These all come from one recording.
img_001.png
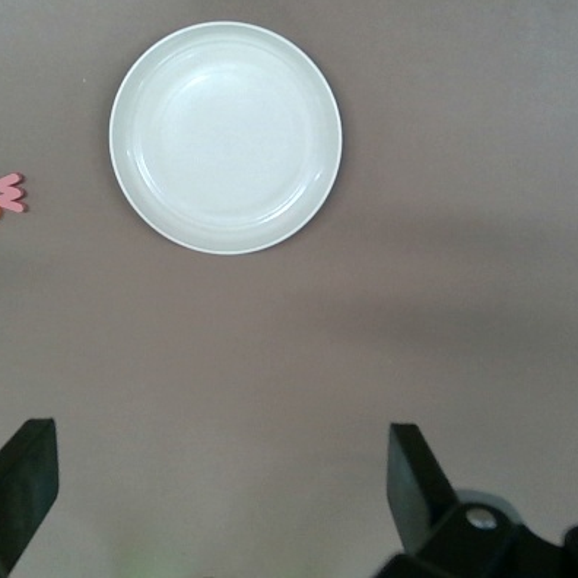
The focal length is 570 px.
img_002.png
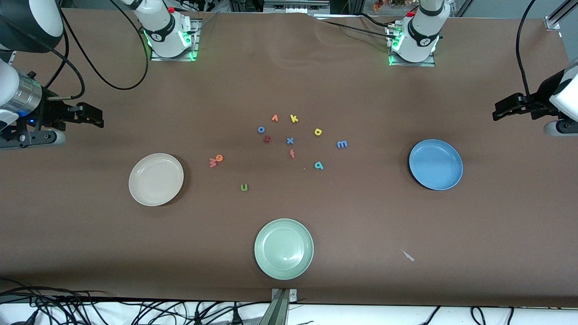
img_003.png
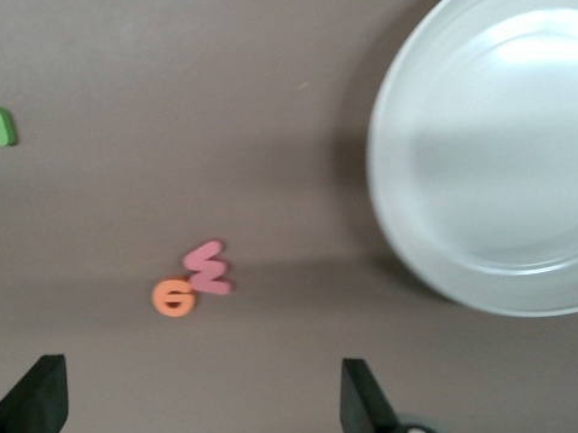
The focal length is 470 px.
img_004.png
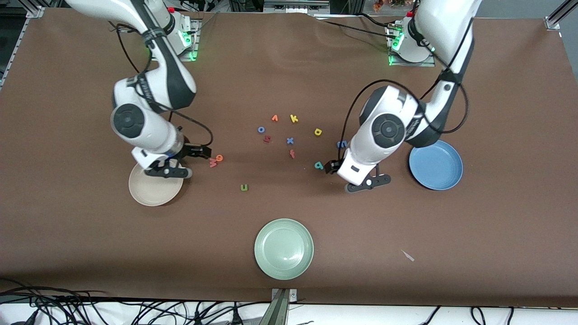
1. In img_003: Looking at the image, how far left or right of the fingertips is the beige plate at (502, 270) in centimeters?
17.0 cm right
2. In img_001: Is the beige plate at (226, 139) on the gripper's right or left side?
left
